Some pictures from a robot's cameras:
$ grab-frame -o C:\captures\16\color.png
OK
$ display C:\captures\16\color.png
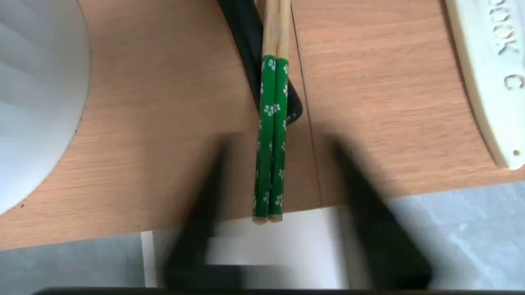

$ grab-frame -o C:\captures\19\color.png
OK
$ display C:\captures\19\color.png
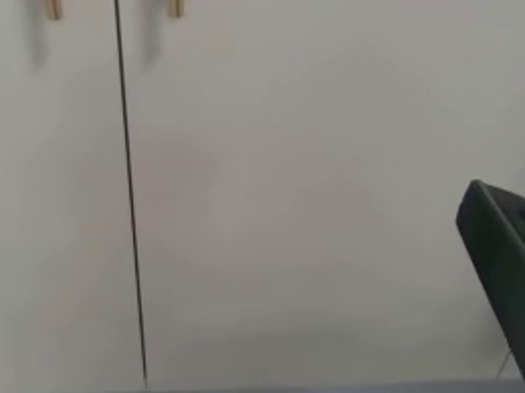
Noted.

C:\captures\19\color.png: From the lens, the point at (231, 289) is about 0.632 metres away.
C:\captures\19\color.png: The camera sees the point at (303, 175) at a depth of 0.565 metres.
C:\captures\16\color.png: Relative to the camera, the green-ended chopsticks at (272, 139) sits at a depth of 0.111 metres.
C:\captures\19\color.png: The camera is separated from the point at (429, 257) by 0.647 metres.
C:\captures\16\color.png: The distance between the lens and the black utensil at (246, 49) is 0.140 metres.
